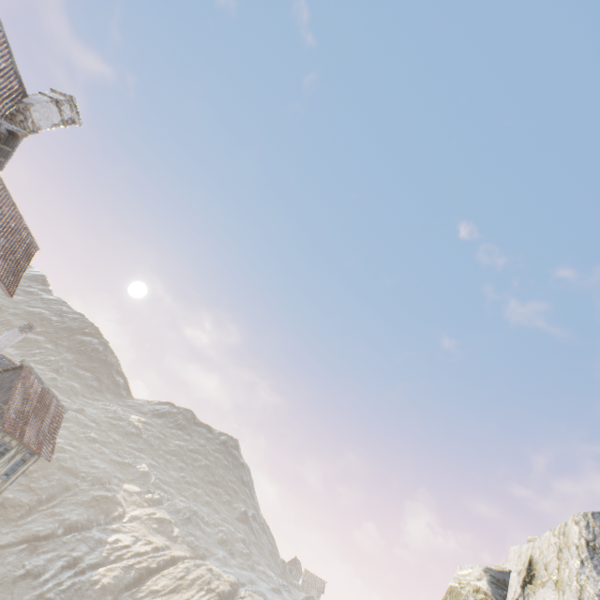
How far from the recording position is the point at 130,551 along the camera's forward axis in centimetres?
4125

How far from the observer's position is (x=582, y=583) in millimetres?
11898

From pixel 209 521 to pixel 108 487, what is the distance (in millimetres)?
27691

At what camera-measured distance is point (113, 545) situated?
40656mm

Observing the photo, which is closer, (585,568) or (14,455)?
(585,568)

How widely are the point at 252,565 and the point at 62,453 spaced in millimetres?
44704

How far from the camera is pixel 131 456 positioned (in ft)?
238

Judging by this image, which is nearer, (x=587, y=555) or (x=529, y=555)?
(x=587, y=555)

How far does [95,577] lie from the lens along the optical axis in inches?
1330

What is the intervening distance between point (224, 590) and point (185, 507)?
25269mm

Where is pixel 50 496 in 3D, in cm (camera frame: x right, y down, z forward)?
(-3487, 2742, 4188)

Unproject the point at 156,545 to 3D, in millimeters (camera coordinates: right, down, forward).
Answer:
(-22036, 37540, 45938)

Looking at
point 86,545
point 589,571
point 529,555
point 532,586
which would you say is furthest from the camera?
point 86,545

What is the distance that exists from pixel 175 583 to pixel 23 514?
2080cm

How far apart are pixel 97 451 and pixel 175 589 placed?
122ft

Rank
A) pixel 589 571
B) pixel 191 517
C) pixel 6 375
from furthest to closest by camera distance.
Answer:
pixel 191 517
pixel 6 375
pixel 589 571

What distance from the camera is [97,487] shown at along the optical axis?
168 feet

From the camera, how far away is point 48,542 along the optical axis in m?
34.6

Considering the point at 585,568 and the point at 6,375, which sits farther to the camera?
the point at 6,375

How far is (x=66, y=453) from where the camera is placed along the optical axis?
5328 cm

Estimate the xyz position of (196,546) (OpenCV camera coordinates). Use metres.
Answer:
(-18.47, 43.89, 53.50)

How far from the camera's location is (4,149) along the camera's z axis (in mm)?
11508

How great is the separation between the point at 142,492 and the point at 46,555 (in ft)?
97.6
